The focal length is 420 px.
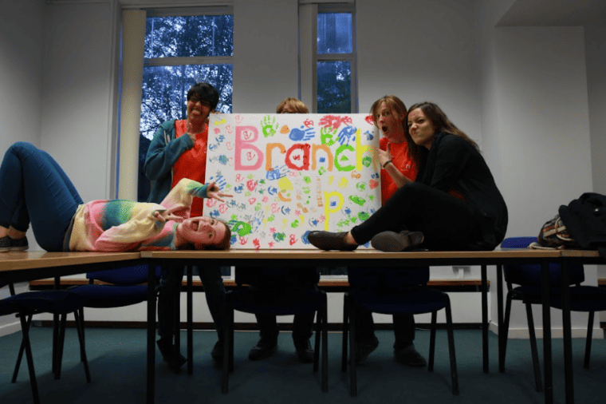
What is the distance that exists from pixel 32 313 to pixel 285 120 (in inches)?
63.8

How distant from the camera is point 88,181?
4070 millimetres

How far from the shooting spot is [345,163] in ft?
7.75

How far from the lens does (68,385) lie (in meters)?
2.25

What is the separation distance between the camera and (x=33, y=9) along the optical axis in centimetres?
401

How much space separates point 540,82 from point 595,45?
2.96 ft

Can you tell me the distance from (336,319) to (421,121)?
2.15 metres

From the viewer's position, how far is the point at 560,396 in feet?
6.53

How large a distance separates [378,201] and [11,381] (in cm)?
226

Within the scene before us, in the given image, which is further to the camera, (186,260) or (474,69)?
(474,69)

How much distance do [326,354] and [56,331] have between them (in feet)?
5.23

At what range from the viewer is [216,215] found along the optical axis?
2.30 metres

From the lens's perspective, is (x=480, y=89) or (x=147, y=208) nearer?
(x=147, y=208)

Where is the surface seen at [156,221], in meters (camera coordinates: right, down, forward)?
(-0.64, 0.09, 1.82)

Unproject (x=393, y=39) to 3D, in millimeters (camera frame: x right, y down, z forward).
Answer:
(864, -1549, 3975)

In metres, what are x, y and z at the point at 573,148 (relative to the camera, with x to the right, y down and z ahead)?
(2.28, -0.45, 3.51)

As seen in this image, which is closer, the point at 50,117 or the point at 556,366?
the point at 556,366

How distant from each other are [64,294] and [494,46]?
12.1ft

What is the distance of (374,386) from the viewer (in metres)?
2.18

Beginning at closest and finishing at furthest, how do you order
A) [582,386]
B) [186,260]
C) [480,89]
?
[186,260]
[582,386]
[480,89]

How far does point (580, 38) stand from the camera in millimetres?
3533

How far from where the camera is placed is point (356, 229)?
1.86m

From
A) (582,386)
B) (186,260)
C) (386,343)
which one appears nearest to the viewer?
(186,260)
